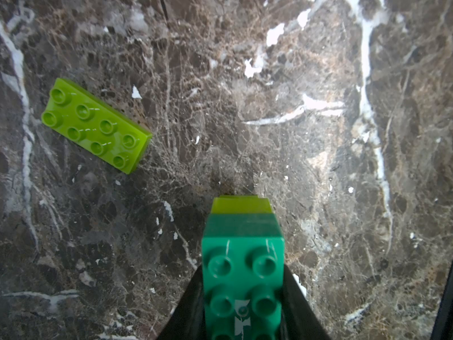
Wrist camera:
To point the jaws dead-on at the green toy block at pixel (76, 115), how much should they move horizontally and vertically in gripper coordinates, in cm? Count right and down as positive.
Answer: (-10.7, -5.9)
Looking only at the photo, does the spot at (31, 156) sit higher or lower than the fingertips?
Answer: higher
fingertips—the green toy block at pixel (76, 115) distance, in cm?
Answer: 13.8
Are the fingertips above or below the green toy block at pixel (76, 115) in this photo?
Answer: below
